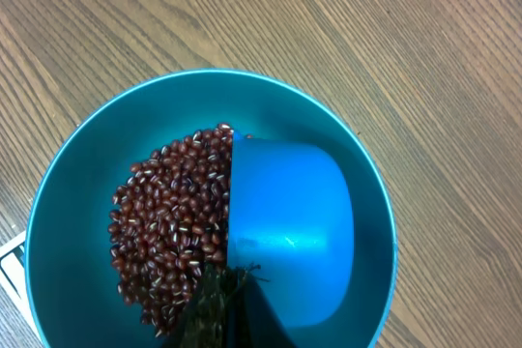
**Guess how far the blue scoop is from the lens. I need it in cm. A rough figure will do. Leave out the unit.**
11

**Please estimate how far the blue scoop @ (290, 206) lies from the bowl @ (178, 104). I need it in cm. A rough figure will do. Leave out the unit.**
9

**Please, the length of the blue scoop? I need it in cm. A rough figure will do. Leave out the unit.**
7

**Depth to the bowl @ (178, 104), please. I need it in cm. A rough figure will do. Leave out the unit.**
17

